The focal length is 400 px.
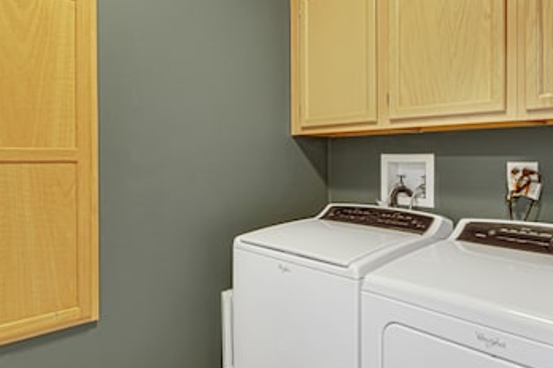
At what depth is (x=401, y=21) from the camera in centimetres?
170

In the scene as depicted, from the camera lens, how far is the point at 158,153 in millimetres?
1757

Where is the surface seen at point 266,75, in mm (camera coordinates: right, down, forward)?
(-41, -575, 2131)

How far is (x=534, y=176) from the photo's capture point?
1.61 metres

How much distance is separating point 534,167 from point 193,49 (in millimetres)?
1570

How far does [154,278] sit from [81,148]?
612 mm

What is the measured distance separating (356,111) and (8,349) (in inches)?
64.2

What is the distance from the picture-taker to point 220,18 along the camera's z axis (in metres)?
1.94

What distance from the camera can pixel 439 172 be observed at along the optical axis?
1935 millimetres

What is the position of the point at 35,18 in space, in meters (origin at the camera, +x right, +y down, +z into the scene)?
(-0.80, -0.56, 1.43)

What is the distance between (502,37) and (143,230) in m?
1.58

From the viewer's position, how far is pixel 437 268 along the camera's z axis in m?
1.24

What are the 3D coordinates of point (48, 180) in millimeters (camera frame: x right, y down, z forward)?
(-776, -15, 1469)

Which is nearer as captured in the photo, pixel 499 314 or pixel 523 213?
pixel 499 314

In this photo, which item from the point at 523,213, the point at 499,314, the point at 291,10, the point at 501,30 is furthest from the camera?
the point at 291,10

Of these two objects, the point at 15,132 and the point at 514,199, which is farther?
the point at 514,199

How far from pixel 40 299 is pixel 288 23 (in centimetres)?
173

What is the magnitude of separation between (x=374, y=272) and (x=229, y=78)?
46.8 inches

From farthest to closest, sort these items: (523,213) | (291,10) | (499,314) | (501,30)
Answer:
(291,10)
(523,213)
(501,30)
(499,314)

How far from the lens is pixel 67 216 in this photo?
151cm

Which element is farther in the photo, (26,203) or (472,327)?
(26,203)

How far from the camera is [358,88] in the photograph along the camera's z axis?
1884 millimetres

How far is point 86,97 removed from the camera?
5.04 ft
